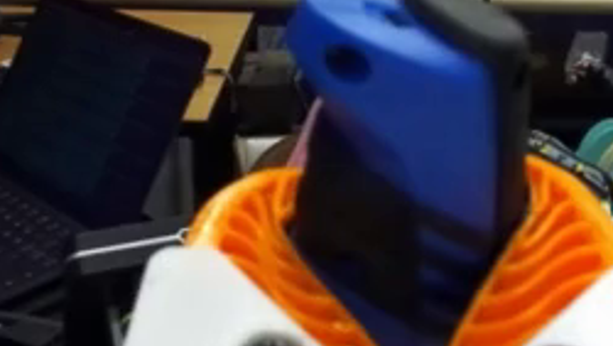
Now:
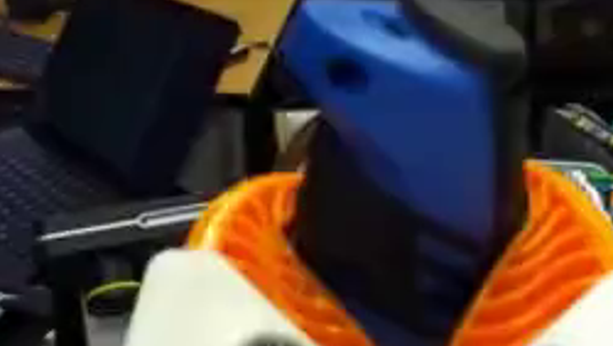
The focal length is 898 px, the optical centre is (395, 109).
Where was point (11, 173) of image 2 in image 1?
out of view
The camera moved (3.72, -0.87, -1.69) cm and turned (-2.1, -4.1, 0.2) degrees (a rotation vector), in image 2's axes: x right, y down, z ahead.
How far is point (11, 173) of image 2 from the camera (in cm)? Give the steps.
Match in image 1: out of view, so can't triangulate
Depth by eye ≈ 94.8 cm
